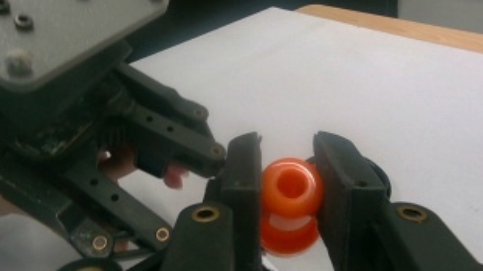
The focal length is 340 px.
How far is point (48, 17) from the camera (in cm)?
9.5
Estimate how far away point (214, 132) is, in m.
0.33
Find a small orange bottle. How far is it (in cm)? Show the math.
Pixel: (290, 205)
Endpoints: (291, 158), (291, 254)
Size in pixels = 254 − 158 = 96 px
Actual size ≈ 2.7 cm
Distance = focal length × actual size / size in pixels = 340 × 2.7 / 96 = 9.6 cm
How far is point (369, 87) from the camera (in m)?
0.35
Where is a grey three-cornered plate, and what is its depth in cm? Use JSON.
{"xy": [23, 10], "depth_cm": 9.3}
